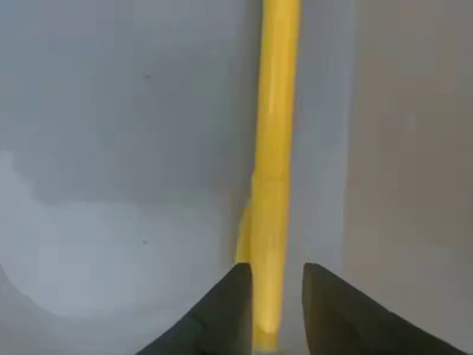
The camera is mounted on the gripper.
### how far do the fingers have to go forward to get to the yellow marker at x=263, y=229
0.013 meters more.

